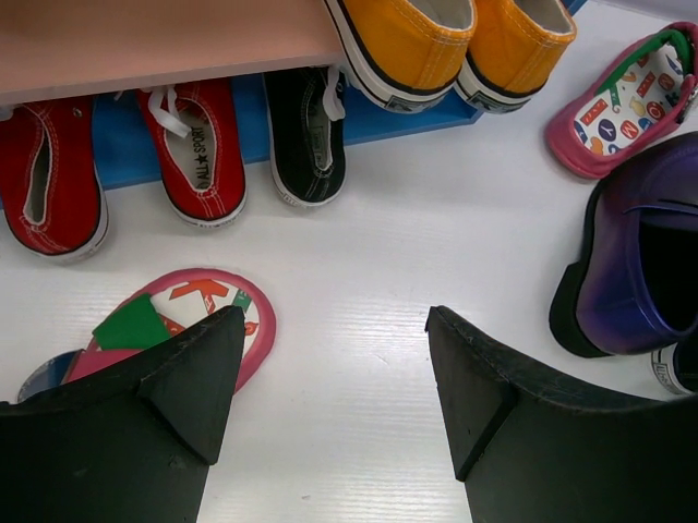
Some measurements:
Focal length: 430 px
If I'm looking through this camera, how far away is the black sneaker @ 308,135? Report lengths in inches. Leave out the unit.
13.2
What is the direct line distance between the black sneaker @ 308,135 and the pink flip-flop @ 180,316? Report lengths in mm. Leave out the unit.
171
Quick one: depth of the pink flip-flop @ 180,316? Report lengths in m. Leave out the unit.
0.323
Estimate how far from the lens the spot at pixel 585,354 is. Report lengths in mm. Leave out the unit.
414
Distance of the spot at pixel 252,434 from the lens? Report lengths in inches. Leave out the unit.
13.6
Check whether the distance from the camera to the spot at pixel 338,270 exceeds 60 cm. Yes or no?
no
